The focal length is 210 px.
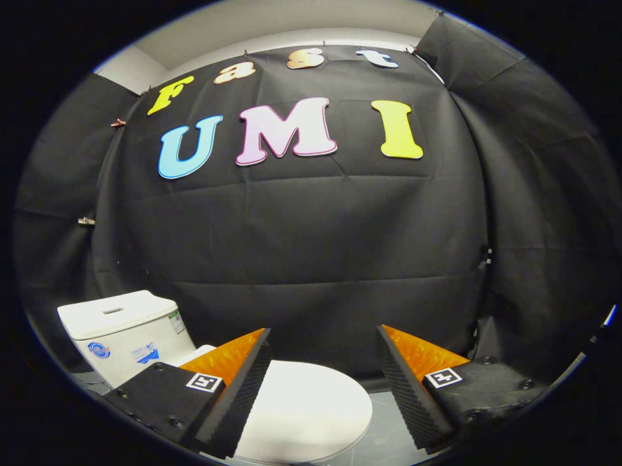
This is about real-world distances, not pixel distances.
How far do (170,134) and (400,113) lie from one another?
0.93m

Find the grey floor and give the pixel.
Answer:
(386,427)

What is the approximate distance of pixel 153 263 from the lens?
2.118 feet

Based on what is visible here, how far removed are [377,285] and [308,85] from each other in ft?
2.89

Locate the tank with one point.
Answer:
(124, 333)

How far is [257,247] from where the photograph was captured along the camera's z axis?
0.63 meters

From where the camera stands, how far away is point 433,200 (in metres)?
0.59

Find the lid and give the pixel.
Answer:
(302,404)

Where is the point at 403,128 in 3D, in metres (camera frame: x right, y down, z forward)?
(0.316, -0.426, 0.591)

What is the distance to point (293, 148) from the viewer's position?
61.7 centimetres

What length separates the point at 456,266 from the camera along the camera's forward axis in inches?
22.84

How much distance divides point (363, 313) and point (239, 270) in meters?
0.42

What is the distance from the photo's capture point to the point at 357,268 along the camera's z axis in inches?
23.91

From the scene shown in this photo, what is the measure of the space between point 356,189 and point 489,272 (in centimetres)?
63.1

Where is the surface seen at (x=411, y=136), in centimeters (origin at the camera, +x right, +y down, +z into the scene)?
(34.4, -39.2, 59.0)

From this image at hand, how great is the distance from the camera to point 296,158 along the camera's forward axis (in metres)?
0.62

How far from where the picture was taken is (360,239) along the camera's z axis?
23.85 inches
